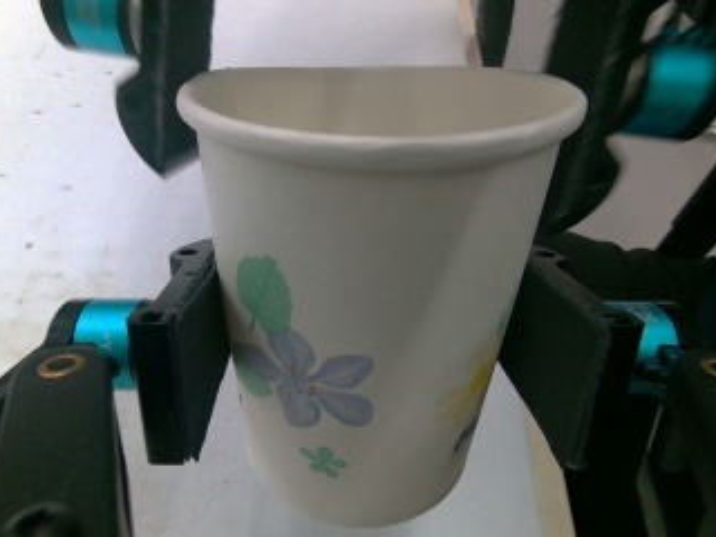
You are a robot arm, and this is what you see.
Prompt: Find out if the point at (444, 271) is farther than 5 cm from the camera
a) No b) Yes
Response: b)

Prompt: So how far is the point at (95, 294) from the point at (611, 390)?
a) 50 cm b) 30 cm c) 18 cm
Response: c)

Prompt: I want to know how far the point at (712, 83) is from the camera.
a) 5 cm b) 13 cm c) 8 cm d) 3 cm
Response: c)

